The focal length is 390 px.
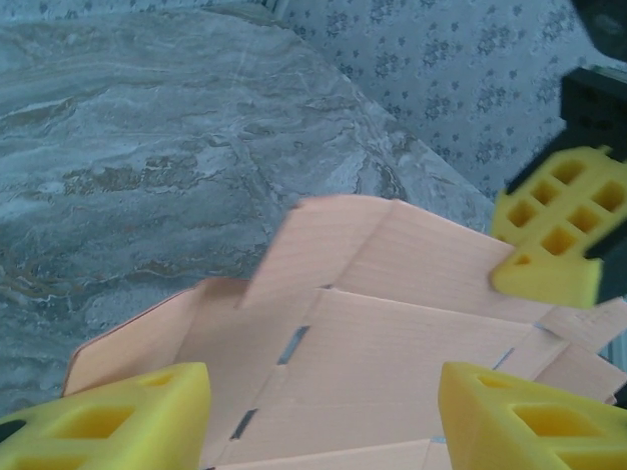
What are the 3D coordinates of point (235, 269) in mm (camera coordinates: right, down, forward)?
(-67, 30, 342)

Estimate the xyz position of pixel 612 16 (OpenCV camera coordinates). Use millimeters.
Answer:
(99, -72, 128)

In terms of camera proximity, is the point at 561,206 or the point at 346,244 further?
the point at 561,206

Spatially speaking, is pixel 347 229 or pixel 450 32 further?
pixel 450 32

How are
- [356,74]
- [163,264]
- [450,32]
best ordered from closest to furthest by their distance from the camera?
1. [163,264]
2. [450,32]
3. [356,74]

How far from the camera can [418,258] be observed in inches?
5.37

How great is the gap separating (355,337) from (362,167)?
0.40 m

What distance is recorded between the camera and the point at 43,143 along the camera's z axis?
0.33 meters

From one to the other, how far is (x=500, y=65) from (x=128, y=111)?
1.726 ft

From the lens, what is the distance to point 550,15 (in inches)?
20.89

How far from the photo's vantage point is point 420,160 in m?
0.60

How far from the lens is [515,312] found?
7.43 inches

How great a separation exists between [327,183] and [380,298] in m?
0.34

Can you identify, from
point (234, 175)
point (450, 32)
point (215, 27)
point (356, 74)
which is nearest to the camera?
point (234, 175)

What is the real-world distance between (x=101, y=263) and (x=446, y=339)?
0.815ft

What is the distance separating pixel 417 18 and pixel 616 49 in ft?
1.84

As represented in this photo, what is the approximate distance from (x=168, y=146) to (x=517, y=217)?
1.089ft

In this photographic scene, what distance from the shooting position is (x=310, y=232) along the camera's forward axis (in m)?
0.10

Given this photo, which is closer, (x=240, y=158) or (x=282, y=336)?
(x=282, y=336)

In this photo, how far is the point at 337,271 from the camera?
122 millimetres

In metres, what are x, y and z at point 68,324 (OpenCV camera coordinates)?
(-0.162, 0.059, 0.260)

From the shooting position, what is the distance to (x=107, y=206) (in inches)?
12.69

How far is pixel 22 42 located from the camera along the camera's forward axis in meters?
0.39
